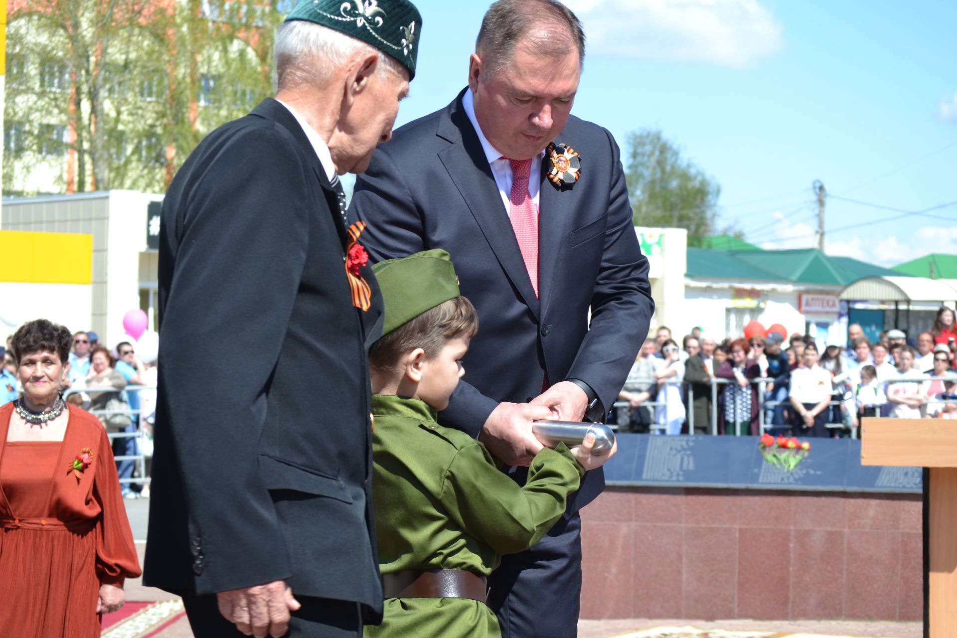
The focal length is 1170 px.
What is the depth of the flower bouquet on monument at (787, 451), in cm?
736.3
